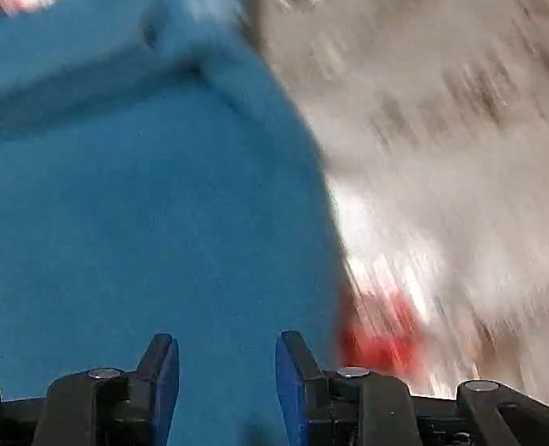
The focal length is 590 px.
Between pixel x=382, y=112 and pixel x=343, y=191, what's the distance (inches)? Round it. About 2 inches
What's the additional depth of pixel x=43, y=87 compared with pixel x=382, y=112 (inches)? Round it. About 2 inches
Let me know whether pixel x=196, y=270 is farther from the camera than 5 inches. Yes
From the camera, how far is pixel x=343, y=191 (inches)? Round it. About 11 inches
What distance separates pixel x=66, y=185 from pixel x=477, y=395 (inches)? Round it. About 11 inches
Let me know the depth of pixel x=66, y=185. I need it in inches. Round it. About 12 inches
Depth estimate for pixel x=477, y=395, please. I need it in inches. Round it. About 3 inches
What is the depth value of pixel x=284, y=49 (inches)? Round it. About 15 inches
